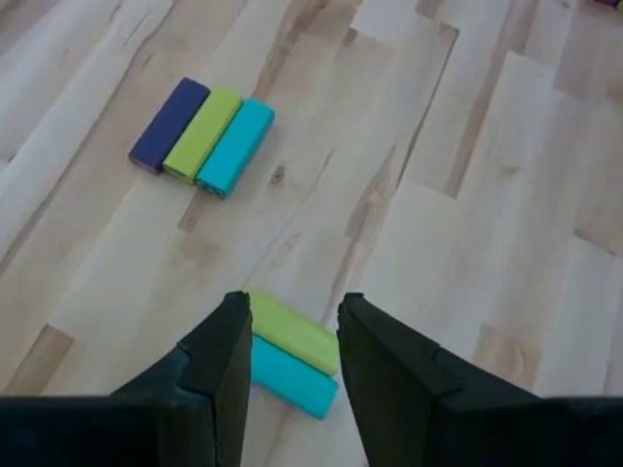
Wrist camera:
<question>With the gripper at the image centre, which of its sides is less likely to bump the purple block at (157, 140), left or right? Return JSON.</question>
<answer>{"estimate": "right"}</answer>
<question>Which side of the gripper, left or right, faces away from the yellow-green block at (186, 157) in the camera image? Return JSON.</question>
<answer>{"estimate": "right"}</answer>
